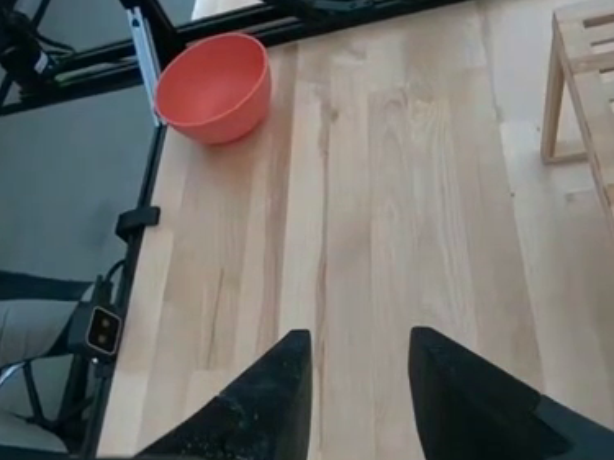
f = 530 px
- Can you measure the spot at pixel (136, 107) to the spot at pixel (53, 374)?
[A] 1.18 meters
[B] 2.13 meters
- [A] 1.18 meters
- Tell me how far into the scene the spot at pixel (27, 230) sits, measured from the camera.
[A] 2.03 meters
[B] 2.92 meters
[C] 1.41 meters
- [A] 2.03 meters
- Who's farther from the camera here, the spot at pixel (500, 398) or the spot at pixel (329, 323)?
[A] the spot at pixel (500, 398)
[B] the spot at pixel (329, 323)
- [B] the spot at pixel (329, 323)
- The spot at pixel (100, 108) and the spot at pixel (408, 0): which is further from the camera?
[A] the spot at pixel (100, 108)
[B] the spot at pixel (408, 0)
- [A] the spot at pixel (100, 108)
